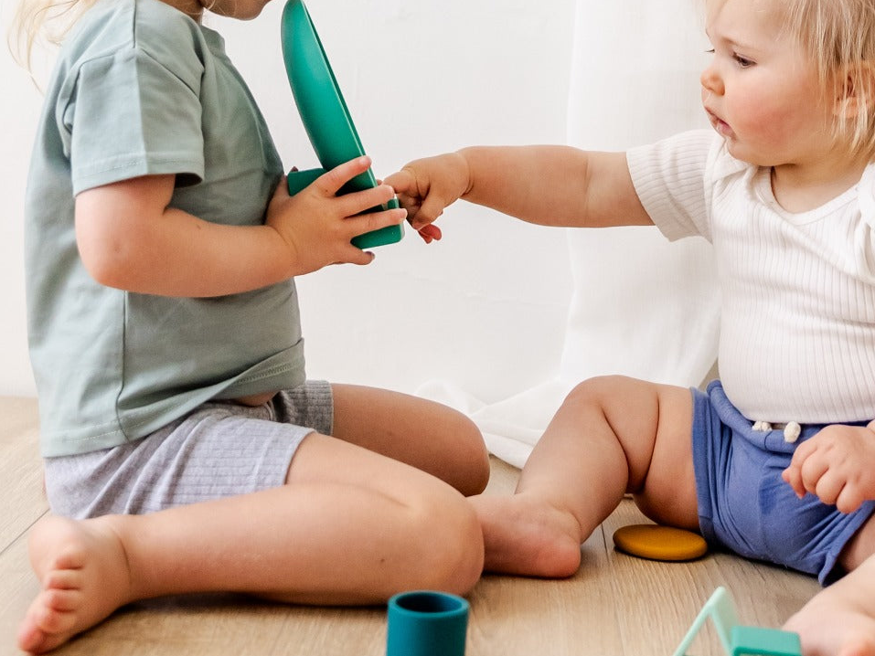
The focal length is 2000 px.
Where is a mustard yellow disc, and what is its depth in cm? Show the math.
Pixel: (659, 543)
Edges: (613, 536), (705, 548)
Apparent span = √((705 − 613)² + (548 − 536)²) = 93 px
Physical span ≈ 7.2 cm
Distance from the camera = focal length × physical span / apparent span = 2000 × 7.2 / 93 = 154.8 cm
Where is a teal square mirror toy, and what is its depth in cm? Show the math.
Pixel: (325, 111)
Edges: (286, 1), (371, 245)
Apparent span = √((371 − 286)² + (245 − 1)²) = 258 px
Physical span ≈ 19.4 cm
Distance from the camera = focal length × physical span / apparent span = 2000 × 19.4 / 258 = 150.4 cm
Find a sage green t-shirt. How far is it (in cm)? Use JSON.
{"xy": [221, 176], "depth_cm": 148.5}
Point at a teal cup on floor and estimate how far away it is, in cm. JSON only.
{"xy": [425, 637], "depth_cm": 124.7}
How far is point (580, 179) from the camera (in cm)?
168.3
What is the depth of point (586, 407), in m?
1.625
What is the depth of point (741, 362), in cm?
158.2
